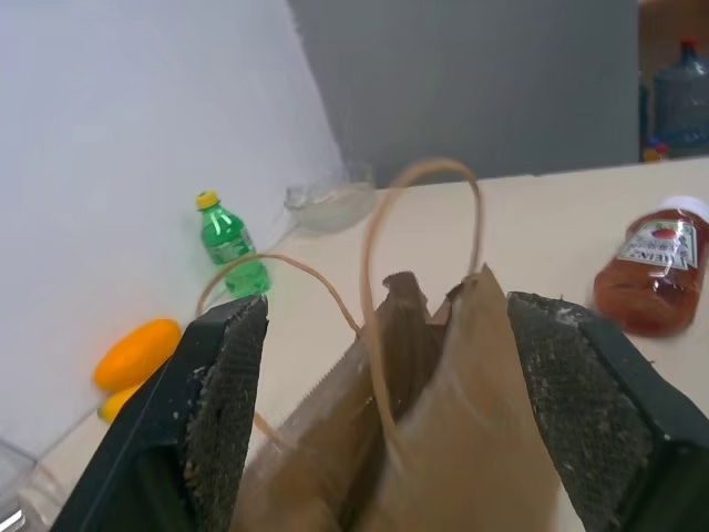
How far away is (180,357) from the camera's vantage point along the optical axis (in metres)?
0.07

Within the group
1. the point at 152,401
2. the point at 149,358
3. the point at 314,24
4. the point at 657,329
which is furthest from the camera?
the point at 314,24

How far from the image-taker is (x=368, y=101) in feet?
2.72

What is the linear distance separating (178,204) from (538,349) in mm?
600

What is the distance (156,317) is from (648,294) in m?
0.54

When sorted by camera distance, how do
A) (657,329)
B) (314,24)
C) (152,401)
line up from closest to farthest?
(152,401), (657,329), (314,24)

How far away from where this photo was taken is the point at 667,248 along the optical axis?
343 mm

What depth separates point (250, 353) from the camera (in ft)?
0.30

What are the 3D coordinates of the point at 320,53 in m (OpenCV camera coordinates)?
(-0.064, -0.402, 0.812)

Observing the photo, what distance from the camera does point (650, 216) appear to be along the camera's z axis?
15.52 inches

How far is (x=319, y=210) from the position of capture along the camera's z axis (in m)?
0.71

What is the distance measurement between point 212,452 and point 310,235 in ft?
2.29

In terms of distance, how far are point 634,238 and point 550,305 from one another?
352mm

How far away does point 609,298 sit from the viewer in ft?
1.17

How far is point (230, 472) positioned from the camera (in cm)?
7.5

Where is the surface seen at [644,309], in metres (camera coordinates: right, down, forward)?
(0.224, 0.032, 0.335)

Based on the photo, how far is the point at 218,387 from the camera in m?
0.07

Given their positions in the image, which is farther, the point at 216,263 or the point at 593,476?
the point at 216,263

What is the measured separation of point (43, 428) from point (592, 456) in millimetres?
550

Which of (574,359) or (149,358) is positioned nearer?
(574,359)

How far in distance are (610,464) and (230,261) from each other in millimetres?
561

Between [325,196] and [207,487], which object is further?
[325,196]

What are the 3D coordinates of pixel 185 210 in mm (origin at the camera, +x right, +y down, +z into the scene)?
(-238, -83, 614)
